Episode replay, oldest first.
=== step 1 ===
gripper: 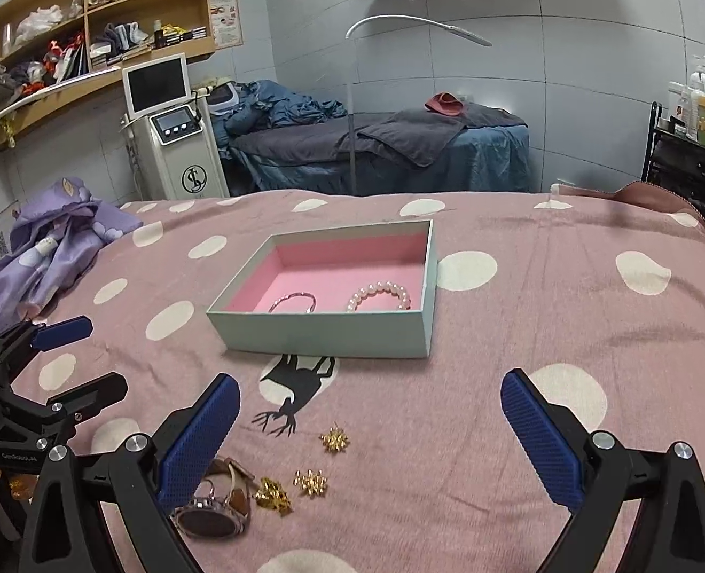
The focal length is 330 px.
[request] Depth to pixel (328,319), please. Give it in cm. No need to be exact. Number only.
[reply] 24
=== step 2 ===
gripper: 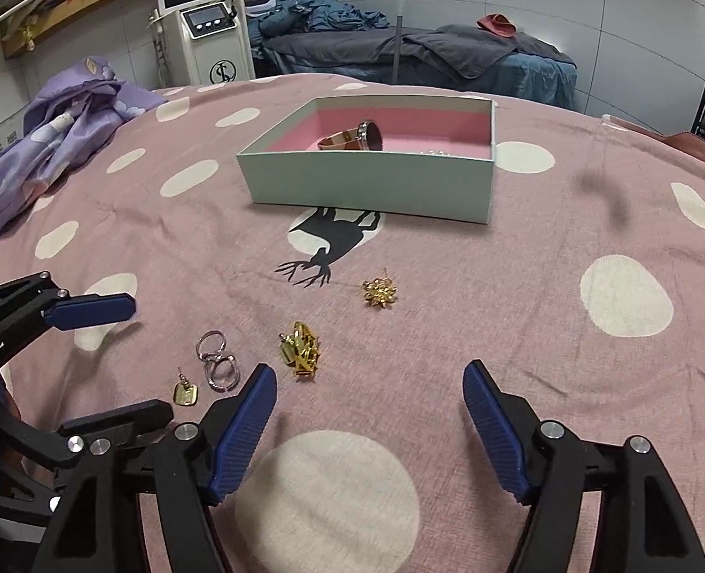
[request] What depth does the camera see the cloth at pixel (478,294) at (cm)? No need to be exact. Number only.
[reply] 17
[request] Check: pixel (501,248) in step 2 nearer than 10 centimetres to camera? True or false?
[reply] False.
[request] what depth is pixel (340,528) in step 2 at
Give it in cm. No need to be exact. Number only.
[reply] 9
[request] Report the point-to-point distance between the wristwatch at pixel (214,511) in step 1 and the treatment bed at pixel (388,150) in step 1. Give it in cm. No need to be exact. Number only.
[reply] 91
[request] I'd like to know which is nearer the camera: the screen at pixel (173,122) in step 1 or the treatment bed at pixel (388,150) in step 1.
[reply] treatment bed
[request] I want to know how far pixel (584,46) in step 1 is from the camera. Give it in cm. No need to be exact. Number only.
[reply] 72
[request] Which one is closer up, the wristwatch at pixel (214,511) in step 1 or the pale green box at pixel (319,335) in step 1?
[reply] wristwatch
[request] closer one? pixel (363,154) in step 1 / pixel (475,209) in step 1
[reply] pixel (475,209) in step 1
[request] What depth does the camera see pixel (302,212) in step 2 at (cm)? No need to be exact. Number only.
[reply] 25
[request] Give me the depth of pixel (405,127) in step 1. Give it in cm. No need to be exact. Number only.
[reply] 87
